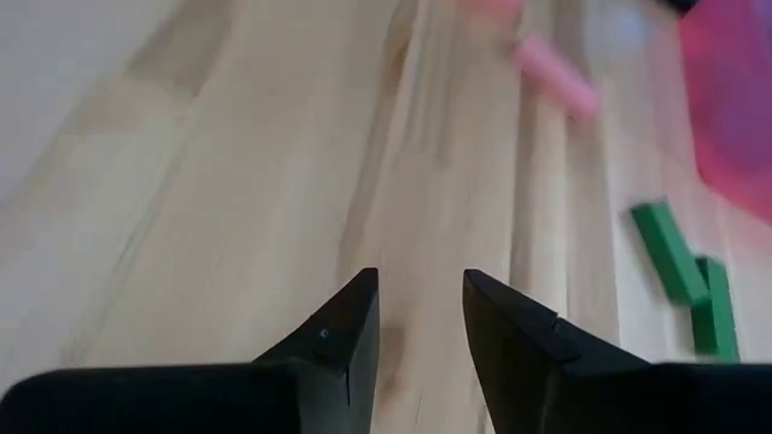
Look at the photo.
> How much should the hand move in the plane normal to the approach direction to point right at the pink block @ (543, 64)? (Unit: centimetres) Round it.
Right 10 centimetres and up 6 centimetres
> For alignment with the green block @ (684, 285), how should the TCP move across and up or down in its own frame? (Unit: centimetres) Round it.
Right 19 centimetres and down 8 centimetres
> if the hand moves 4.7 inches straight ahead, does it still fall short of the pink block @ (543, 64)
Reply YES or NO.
YES
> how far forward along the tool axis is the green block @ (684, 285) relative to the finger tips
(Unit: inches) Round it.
5 inches
